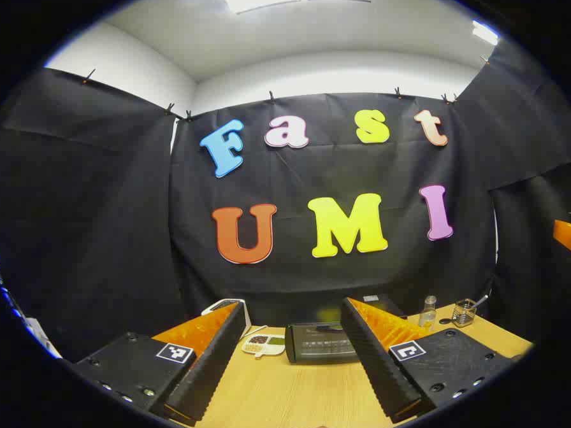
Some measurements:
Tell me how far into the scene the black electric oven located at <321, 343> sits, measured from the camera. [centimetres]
46.8 centimetres
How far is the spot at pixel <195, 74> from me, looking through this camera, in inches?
67.5 inches
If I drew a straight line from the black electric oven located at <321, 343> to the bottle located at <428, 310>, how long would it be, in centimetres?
35.0 centimetres
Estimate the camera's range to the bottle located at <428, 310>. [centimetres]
44.4 centimetres
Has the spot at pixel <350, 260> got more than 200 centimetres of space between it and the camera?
no
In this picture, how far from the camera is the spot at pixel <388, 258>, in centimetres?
77.4 centimetres
